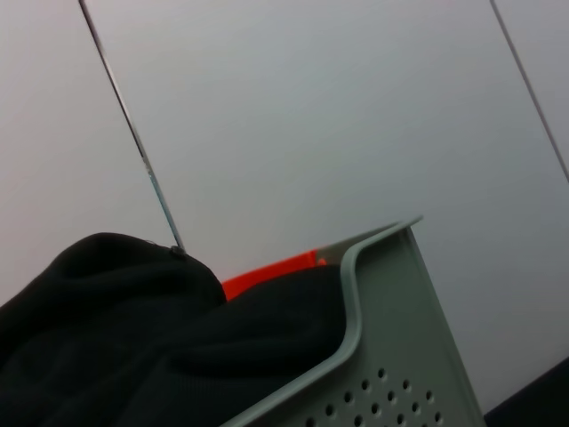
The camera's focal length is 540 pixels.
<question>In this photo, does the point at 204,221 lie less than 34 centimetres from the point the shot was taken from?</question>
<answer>No.</answer>
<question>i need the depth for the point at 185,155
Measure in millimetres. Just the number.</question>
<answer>444</answer>
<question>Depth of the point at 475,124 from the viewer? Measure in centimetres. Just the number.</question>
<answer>51.5</answer>
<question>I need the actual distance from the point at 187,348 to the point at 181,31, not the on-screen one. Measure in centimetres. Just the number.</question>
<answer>33.4</answer>
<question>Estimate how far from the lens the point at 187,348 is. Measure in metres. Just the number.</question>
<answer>0.204</answer>
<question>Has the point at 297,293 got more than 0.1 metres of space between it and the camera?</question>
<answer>Yes.</answer>
